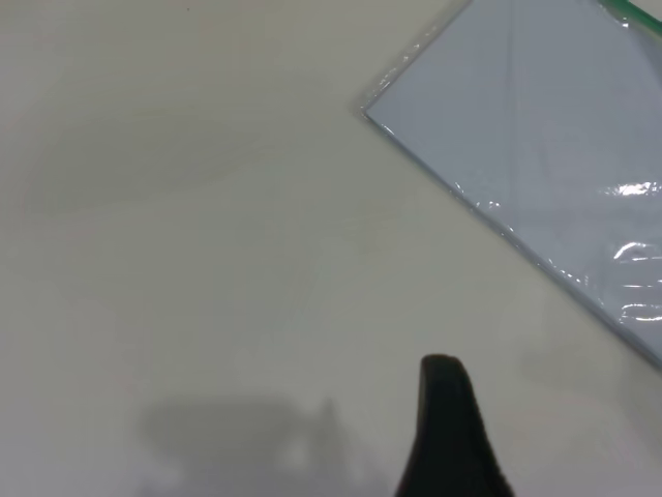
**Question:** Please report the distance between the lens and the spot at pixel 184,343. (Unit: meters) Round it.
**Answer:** 0.43m from the camera.

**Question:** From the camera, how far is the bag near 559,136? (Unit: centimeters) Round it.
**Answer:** Depth: 50cm.

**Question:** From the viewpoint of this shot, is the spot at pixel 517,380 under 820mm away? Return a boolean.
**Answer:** True

